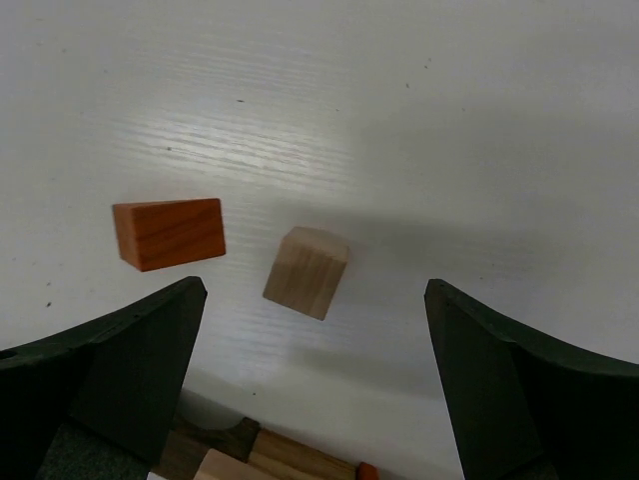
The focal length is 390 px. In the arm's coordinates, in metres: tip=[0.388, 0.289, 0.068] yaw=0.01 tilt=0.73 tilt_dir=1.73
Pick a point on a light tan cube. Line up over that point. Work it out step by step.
Light tan cube: pixel (312, 260)
Spot straight below the gripper: (321, 274)
Offset right in the picture ≈ -0.004 m
Offset up in the picture ≈ 0.006 m
Picture right, in the arm's axes = (cos(yaw), sin(yaw)) = (cos(0.01), sin(0.01)) = (1.000, 0.010)
Picture up, in the arm's axes = (-sin(yaw), cos(yaw)) = (-0.010, 1.000)
Move = offset right × picture right + offset up × picture up = -0.004 × (1.000, 0.010) + 0.006 × (-0.010, 1.000) = (-0.004, 0.006) m
Target = tip + move = (0.388, 0.289) + (-0.004, 0.006) = (0.384, 0.295) m
Distance to move = √((-0.004)² + 0.006²) = 0.007 m
Lined up to begin with (within 0.02 m)? 0.007 < 0.02, so yes
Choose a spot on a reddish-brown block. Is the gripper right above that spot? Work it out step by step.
Reddish-brown block: pixel (161, 234)
Spot straight below the gripper: (321, 274)
Offset right in the picture ≈ -0.076 m
Offset up in the picture ≈ 0.015 m
Picture right, in the arm's axes = (cos(yaw), sin(yaw)) = (cos(0.01), sin(0.01)) = (1.000, 0.010)
Picture up, in the arm's axes = (-sin(yaw), cos(yaw)) = (-0.010, 1.000)
Move = offset right × picture right + offset up × picture up = -0.076 × (1.000, 0.010) + 0.015 × (-0.010, 1.000) = (-0.076, 0.014) m
Target = tip + move = (0.388, 0.289) + (-0.076, 0.014) = (0.312, 0.303) m
Distance to move = √((-0.076)² + 0.014²) = 0.077 m
Lined up (within 0.02 m)? 0.077 ≥ 0.02, so no
